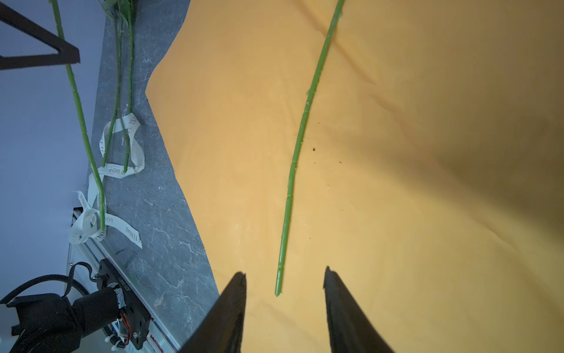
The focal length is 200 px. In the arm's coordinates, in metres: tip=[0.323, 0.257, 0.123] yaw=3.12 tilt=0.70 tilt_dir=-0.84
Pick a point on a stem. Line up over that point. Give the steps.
Stem: at (286, 228)
Where the gripper would land: (339, 229)
Gap right in the picture ≈ -0.056 m
Gap up in the picture ≈ -0.006 m
Picture right, in the arm's axes = (cos(yaw), sin(yaw)) = (cos(3.12), sin(3.12)) = (-1.000, 0.022)
Picture up, in the arm's axes = (-sin(yaw), cos(yaw)) = (-0.022, -1.000)
Move = gap right · picture right + gap up · picture up = -0.056 · (-1.000, 0.022) + (-0.006) · (-0.022, -1.000) = (0.056, 0.005) m
Goal = tip + move = (0.323, 0.257) + (0.056, 0.005) = (0.379, 0.262) m
Distance to move = √(0.056² + 0.005²) = 0.056 m
Lined up before the move (within 0.02 m)? 0.056 ≥ 0.02, so no
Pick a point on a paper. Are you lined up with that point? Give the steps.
Paper: at (429, 190)
Where the gripper would land: (339, 229)
Gap right in the picture ≈ 0.070 m
Gap up in the picture ≈ 0.037 m
Picture right, in the arm's axes = (cos(yaw), sin(yaw)) = (cos(3.12), sin(3.12)) = (-1.000, 0.022)
Picture up, in the arm's axes = (-sin(yaw), cos(yaw)) = (-0.022, -1.000)
Move = gap right · picture right + gap up · picture up = 0.070 · (-1.000, 0.022) + 0.037 · (-0.022, -1.000) = (-0.071, -0.035) m
Goal = tip + move = (0.323, 0.257) + (-0.071, -0.035) = (0.252, 0.222) m
Distance to move = √((-0.071)² + (-0.035)²) = 0.079 m
Lined up (within 0.02 m)? 0.079 ≥ 0.02, so no
